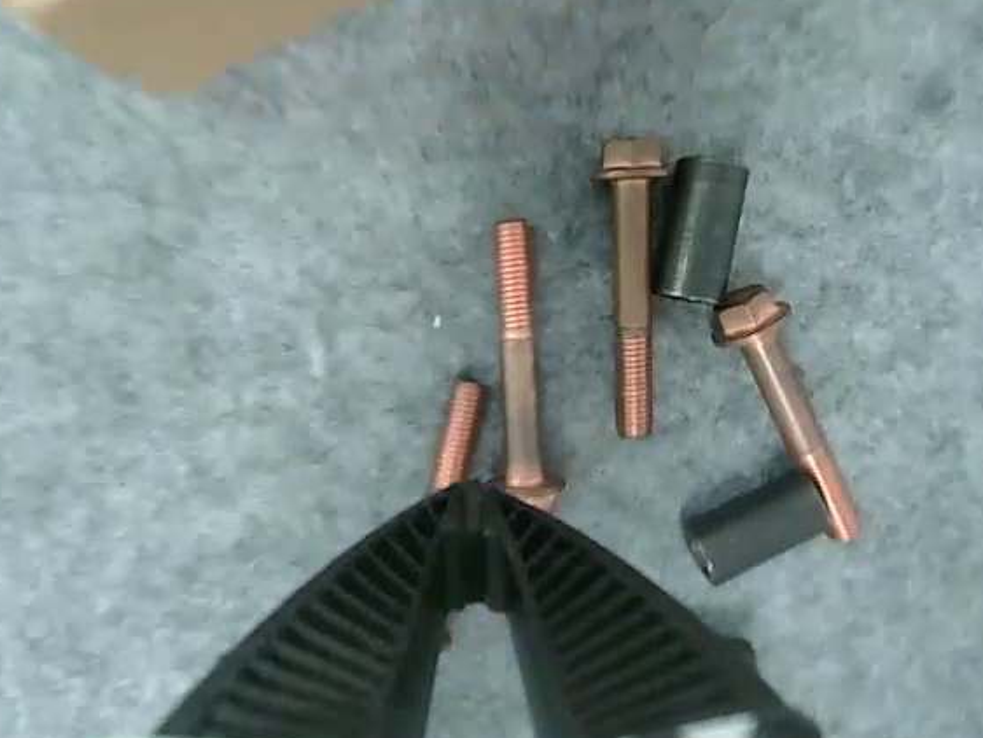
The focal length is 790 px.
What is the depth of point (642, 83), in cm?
20.1
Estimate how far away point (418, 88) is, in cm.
19.6
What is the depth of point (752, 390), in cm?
21.4
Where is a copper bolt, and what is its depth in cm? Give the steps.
Pixel: (632, 168)
Edges: (632, 140), (632, 438)
Size in pixels = 438 - 140 = 298 px
Real size ≈ 7.4 cm
Distance = focal length × real size / size in pixels = 790 × 7.4 / 298 = 19.6 cm
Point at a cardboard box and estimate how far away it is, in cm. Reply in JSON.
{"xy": [161, 20], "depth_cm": 14.9}
